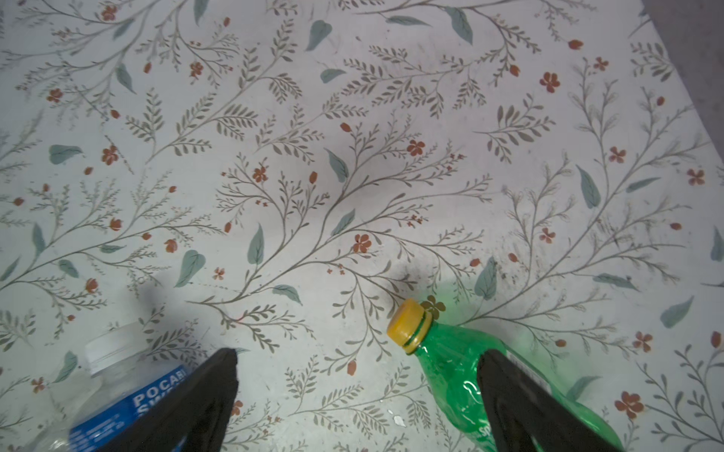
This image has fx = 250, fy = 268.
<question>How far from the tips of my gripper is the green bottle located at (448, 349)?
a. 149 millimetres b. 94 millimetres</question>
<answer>b</answer>
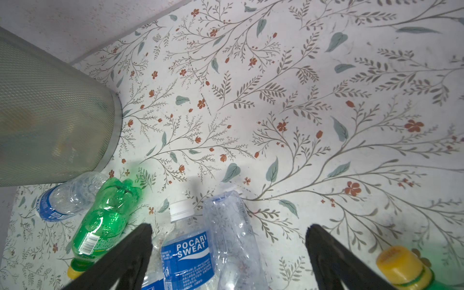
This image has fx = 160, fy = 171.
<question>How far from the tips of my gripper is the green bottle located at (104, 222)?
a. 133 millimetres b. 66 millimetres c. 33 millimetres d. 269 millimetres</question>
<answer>d</answer>
